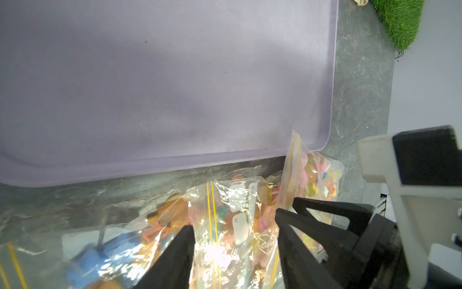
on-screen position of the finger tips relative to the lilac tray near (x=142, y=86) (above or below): below
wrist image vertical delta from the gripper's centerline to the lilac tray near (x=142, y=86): 6.6 cm up
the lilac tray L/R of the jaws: left
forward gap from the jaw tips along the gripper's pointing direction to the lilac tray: 7.5 cm
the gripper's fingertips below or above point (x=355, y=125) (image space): below
